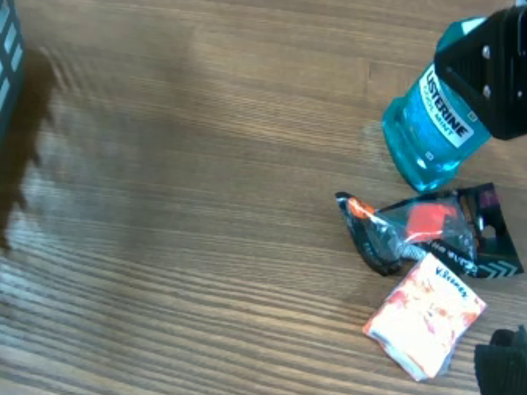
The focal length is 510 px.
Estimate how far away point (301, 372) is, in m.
0.356
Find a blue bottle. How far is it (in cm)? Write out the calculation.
Position in the image: (437, 133)
Opposite edges: (398, 97), (458, 167)
Span in pixels = sqrt((458 - 398)**2 + (167 - 97)**2) = 92 px
Physical span ~ 7.1 cm
Distance = focal length * physical span / span in pixels = 510 * 7.1 / 92 = 39.4 cm
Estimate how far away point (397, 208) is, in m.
0.388
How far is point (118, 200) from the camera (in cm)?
39.4
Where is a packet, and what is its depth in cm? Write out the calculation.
Position in the image: (433, 308)
Opposite edges: (393, 358), (461, 281)
Span in pixels = sqrt((461 - 393)**2 + (358 - 281)**2) = 103 px
Physical span ~ 7.4 cm
Distance = focal length * physical span / span in pixels = 510 * 7.4 / 103 = 36.6 cm
